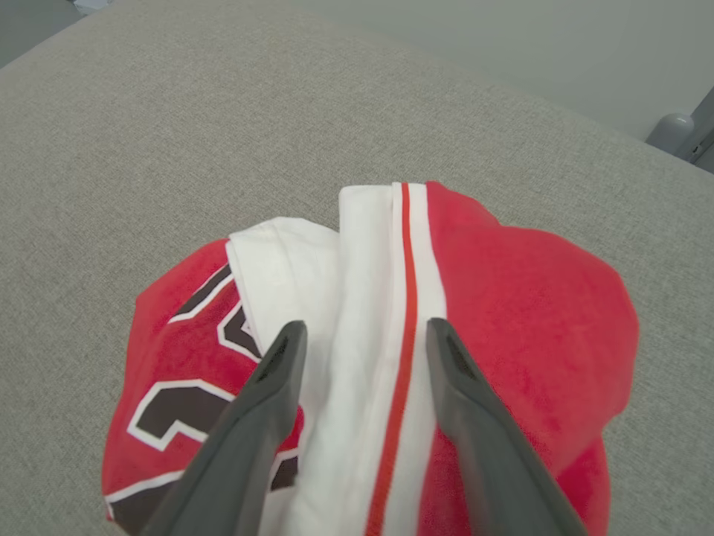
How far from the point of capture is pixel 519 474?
0.063 metres

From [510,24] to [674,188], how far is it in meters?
0.347

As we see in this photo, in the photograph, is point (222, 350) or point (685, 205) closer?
point (222, 350)

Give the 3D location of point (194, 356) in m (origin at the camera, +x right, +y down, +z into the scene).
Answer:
(-0.049, 0.027, 0.112)

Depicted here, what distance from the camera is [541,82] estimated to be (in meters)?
0.490

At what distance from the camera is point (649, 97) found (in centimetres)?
42.6

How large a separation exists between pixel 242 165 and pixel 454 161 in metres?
0.139

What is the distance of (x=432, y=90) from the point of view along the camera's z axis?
0.283 meters

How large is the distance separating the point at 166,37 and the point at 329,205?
0.266 m

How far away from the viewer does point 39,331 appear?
7.78 inches

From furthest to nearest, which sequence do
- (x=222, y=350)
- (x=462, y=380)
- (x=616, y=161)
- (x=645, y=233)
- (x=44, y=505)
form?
1. (x=616, y=161)
2. (x=645, y=233)
3. (x=44, y=505)
4. (x=222, y=350)
5. (x=462, y=380)

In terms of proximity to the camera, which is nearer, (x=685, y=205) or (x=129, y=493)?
(x=129, y=493)

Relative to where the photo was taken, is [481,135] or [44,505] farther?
[481,135]

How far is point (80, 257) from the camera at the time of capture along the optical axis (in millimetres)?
216

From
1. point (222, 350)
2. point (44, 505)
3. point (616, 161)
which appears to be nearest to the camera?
point (222, 350)

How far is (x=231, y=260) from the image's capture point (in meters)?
0.125

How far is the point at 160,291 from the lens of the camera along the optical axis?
13.0 cm

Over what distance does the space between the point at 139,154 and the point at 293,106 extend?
113mm

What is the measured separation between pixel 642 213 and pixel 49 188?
15.07 inches

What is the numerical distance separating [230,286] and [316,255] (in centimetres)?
3.1

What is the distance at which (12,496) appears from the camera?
0.544ft

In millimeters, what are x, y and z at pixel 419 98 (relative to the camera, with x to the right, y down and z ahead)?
(47, -128, 277)

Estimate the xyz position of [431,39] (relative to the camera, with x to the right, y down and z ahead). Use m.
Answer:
(0.109, -0.337, 0.535)
